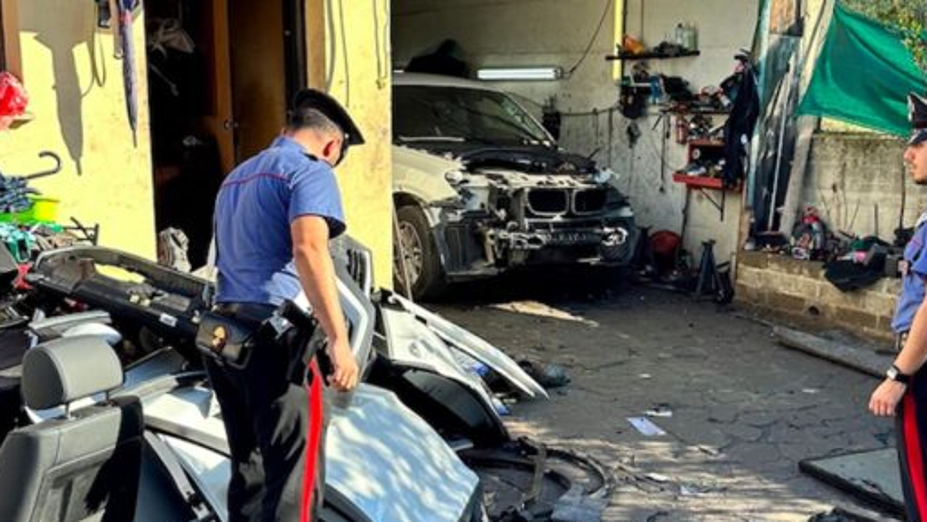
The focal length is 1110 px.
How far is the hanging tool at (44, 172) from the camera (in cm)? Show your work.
Opposite edges: (18, 175), (62, 164)
Actual size across the line of sight ≈ 26.7 cm
Apparent size = sqrt((62 - 18)^2 + (175 - 164)^2) = 45 px
Depth = focal length * actual size / apparent size = 1110 * 26.7 / 45 = 658.6 cm
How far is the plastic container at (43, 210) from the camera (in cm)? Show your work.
Opposite edges: (26, 211), (58, 211)
Actual size across the line of sight ≈ 17.8 cm
Apparent size = 58 - 26 = 32 px
Depth = focal length * actual size / apparent size = 1110 * 17.8 / 32 = 617.4 cm
